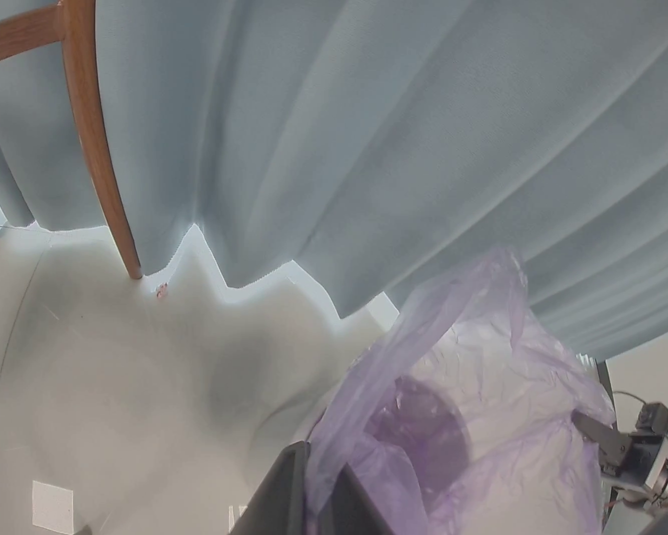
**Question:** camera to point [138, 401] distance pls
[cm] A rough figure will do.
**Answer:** 28 cm

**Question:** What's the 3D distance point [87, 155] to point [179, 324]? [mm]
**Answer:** 286 mm

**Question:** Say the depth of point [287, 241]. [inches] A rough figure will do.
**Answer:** 16 in

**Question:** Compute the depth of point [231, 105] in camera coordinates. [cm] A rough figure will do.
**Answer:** 26 cm

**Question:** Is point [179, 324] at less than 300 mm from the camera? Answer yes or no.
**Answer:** no

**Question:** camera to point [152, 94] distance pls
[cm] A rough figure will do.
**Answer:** 19 cm

